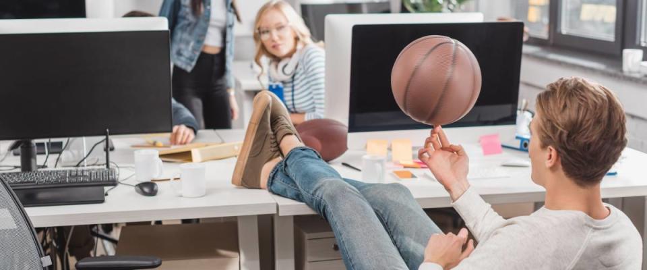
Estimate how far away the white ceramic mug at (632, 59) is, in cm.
336.5
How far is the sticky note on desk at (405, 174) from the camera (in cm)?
231.2
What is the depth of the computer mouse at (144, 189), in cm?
210.5
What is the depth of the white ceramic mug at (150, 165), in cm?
226.2
